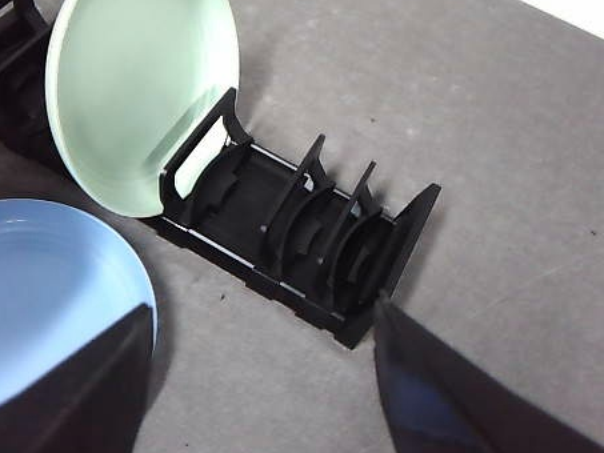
How much do the fingers need to go left or right to get in line with the green plate seen at (140, 68)?
left by 92 mm
Determine if the end effector, advanced 200 mm along its pointing direction, would still be short of the green plate seen at (140, 68).
yes
